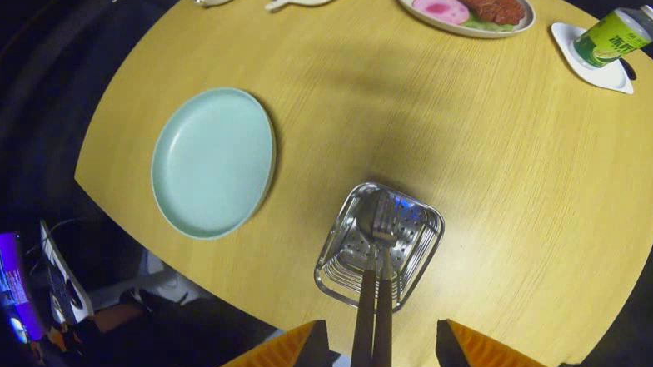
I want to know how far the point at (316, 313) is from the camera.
29.1 centimetres.
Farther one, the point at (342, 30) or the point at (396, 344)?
The point at (342, 30).
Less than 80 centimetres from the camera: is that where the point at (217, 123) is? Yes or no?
Yes.
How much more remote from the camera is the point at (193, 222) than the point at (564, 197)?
11.0 centimetres.
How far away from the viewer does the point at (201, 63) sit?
37.8 centimetres.
